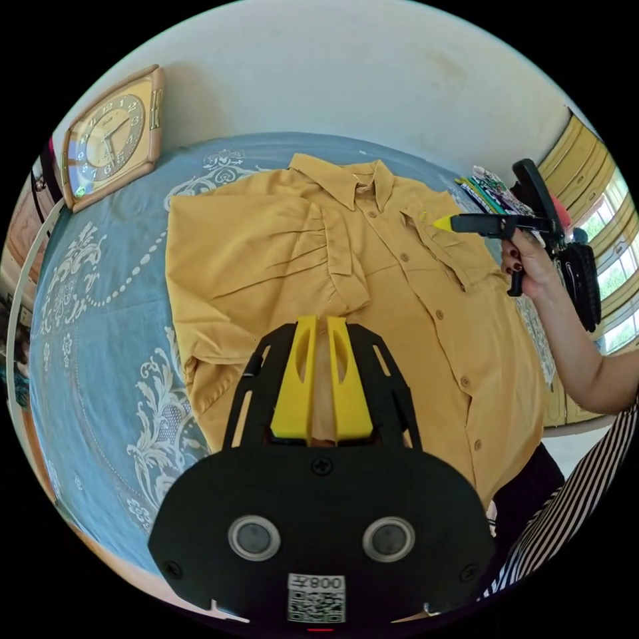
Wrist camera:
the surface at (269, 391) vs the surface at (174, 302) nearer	The surface at (269, 391)
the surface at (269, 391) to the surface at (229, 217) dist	25.8 centimetres
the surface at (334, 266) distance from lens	22.7 centimetres
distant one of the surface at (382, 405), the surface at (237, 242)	The surface at (237, 242)
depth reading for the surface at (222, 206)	22.5 centimetres
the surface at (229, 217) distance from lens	22.3 centimetres
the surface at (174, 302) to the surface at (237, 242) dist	10.8 centimetres
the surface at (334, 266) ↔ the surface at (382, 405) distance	18.9 centimetres
